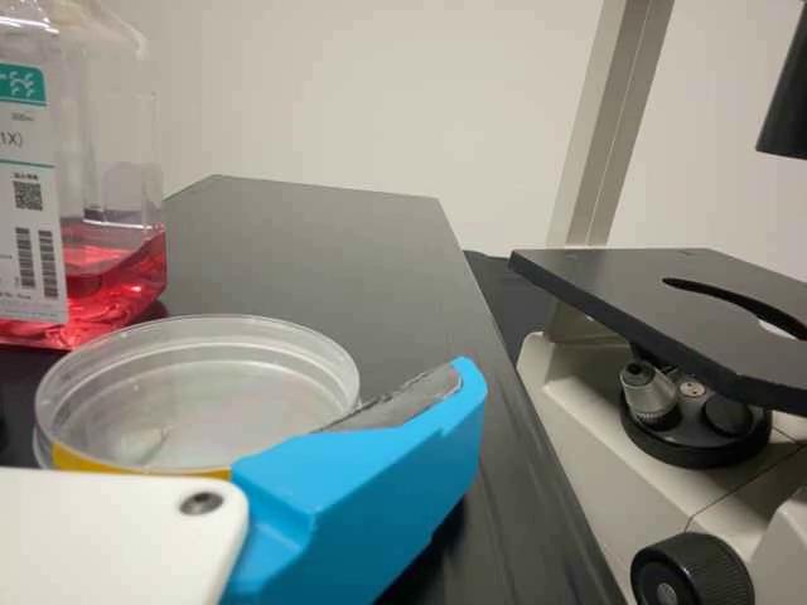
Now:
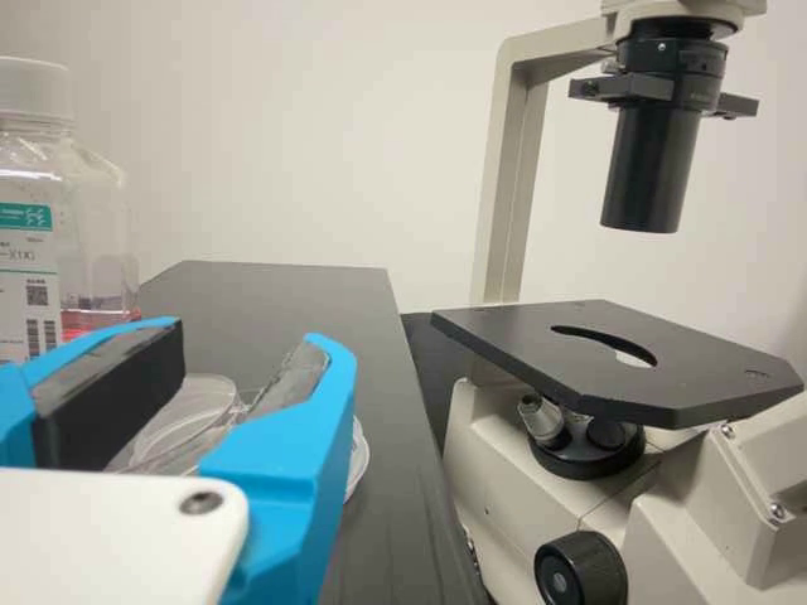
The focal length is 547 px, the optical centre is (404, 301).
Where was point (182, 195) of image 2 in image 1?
[211, 107]
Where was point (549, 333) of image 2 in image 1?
[662, 287]
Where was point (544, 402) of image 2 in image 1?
[656, 373]
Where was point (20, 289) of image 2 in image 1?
[7, 185]
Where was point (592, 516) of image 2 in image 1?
[706, 515]
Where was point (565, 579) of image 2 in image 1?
[676, 592]
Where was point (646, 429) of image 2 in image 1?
[775, 413]
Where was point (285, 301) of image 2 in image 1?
[330, 229]
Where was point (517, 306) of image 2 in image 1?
[609, 251]
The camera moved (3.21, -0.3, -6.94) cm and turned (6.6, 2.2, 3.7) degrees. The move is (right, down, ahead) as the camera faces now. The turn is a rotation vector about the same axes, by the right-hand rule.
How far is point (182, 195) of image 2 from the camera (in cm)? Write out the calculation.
In image 1: (211, 107)
Lens distortion: small
With the camera's turn undone = (211, 107) rotated by (-6.6, -2.2, -3.7) degrees = (184, 186)
Disparity in y = 186 - 195 = -9 px, too small to triangulate
Depth: about 112.3 cm
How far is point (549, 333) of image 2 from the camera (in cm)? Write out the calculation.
In image 1: (662, 287)
Lens distortion: small
With the camera's turn undone = (662, 287) rotated by (-6.6, -2.2, -3.7) degrees = (638, 334)
Disparity in x = 638 - 549 = 89 px
Pixels from centre = 638 - 404 = 234 px
Depth = (focal length * move right - pixels from centre * move ahead) / disparity = (547 * 3.21 - 234 * (-6.94)) / 89 = (1755.87 - (-1623.96)) / 89 = 3379.83 / 89 = 38.0 cm
